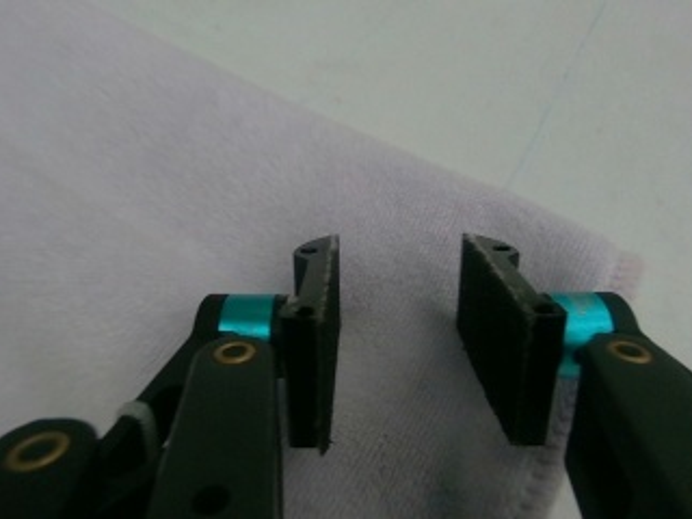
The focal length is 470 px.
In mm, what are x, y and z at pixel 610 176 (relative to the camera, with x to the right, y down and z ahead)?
(86, -27, 151)

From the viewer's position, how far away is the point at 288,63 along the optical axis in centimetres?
16.7

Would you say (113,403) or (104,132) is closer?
(113,403)

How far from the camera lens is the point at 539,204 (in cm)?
14.3

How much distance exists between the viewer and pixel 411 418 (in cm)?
10.9

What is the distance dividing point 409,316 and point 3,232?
0.364 ft

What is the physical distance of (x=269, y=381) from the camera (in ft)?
0.207

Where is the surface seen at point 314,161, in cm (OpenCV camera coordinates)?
(-1.0, -3.1, 14.6)

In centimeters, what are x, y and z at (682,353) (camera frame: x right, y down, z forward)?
(8.9, 2.5, 12.2)

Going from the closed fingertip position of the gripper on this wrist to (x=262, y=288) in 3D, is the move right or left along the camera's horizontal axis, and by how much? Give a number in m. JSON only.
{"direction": "left", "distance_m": 0.029}

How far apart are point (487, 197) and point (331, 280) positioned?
74 millimetres

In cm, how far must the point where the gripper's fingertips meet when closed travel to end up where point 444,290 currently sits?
1.4

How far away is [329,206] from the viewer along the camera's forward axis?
0.138 m

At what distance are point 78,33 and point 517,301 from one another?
17.9cm

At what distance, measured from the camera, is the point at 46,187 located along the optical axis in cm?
13.5

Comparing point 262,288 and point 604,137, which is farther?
point 604,137

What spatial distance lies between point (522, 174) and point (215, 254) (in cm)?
9.7

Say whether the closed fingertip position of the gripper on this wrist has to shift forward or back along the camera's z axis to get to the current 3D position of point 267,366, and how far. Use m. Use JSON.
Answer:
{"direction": "back", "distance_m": 0.046}

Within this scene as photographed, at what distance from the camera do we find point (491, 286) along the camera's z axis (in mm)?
82

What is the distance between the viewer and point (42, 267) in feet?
0.403

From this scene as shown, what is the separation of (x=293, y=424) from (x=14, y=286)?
9.0 cm

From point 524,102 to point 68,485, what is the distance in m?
0.168

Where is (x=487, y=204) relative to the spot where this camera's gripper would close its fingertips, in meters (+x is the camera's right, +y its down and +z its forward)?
(0.031, -0.023, 0.024)

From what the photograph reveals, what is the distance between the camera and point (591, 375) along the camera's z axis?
0.064 metres

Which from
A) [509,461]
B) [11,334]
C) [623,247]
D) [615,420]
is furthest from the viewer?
[623,247]

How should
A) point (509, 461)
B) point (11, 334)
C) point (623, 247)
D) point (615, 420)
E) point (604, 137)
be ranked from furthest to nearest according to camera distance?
point (604, 137) → point (623, 247) → point (11, 334) → point (509, 461) → point (615, 420)

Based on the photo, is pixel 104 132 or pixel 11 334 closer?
pixel 11 334
